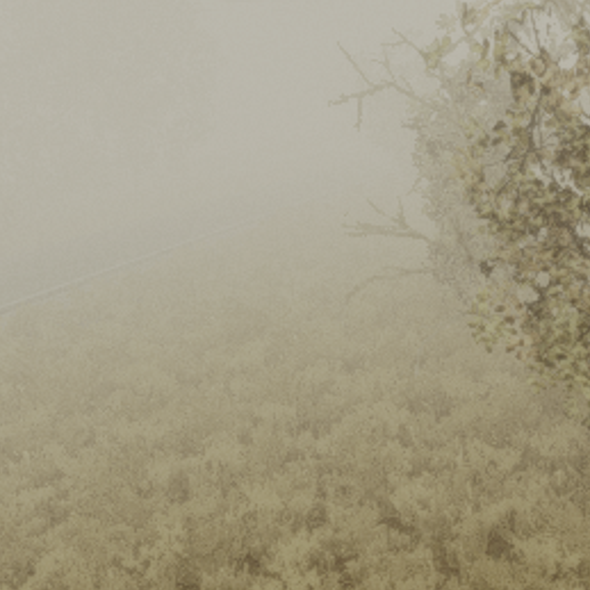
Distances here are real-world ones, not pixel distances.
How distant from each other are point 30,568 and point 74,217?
100 ft

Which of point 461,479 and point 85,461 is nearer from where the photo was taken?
point 461,479

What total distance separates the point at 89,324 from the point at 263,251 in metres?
5.90

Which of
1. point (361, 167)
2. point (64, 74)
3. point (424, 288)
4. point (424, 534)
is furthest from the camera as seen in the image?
point (361, 167)

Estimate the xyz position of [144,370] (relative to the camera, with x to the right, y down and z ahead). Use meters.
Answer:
(-2.12, 1.13, 10.52)

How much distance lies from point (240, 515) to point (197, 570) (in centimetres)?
65

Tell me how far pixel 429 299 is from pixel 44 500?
6703 millimetres

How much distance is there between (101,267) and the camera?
21.7m

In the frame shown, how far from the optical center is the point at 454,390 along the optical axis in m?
8.39

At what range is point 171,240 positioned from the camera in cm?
2511

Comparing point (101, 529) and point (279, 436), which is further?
point (279, 436)

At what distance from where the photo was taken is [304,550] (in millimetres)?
5657

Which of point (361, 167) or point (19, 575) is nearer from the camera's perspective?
point (19, 575)

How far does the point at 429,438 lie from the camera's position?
25.8 ft

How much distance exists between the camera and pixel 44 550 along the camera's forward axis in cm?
678

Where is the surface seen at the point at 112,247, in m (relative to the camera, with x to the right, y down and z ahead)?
(-5.93, -1.39, 24.94)

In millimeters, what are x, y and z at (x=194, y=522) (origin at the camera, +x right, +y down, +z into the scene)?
(-892, 2068, 6380)

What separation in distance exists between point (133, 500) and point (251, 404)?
2728 mm

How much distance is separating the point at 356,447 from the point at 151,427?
2.79 m

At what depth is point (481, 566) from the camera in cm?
523

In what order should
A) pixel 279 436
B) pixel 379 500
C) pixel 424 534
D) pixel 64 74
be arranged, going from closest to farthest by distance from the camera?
pixel 424 534
pixel 379 500
pixel 279 436
pixel 64 74

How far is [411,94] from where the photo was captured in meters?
7.92

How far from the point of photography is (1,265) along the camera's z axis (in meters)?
24.4
